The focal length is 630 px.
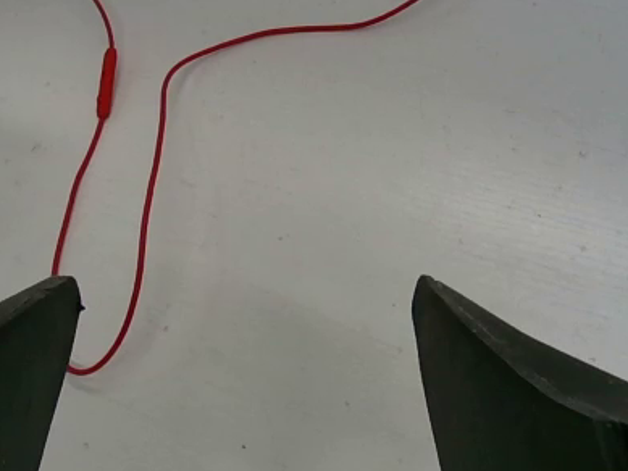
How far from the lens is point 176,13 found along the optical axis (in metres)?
0.38

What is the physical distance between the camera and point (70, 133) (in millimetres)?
363

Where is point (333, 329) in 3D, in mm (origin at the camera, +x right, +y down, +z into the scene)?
(9, 44, 297)

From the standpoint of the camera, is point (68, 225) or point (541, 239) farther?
point (68, 225)

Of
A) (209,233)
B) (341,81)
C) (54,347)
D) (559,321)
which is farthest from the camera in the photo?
(341,81)

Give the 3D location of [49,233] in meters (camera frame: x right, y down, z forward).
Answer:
(-0.147, -0.001, 0.340)

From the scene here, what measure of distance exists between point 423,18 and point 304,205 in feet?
0.42

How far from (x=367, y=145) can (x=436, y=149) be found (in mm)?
35

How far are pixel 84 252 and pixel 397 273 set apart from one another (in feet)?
0.54

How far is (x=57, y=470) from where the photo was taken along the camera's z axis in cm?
29.2

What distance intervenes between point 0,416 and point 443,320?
8.5cm

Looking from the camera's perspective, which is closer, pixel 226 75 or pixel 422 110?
pixel 422 110

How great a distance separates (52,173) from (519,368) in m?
0.32

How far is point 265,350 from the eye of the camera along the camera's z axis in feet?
0.98

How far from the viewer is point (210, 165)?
1.114 ft

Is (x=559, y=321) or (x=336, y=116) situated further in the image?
(x=336, y=116)

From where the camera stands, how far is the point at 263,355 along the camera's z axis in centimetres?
29.7

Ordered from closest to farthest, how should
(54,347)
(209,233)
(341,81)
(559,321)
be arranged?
(54,347), (559,321), (209,233), (341,81)

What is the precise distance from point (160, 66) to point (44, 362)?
0.28m

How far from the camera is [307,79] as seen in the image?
13.79 inches

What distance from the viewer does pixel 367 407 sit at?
28.1 cm

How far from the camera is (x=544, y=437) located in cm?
8.6

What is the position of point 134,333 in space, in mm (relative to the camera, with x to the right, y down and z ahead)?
(-90, 49, 311)
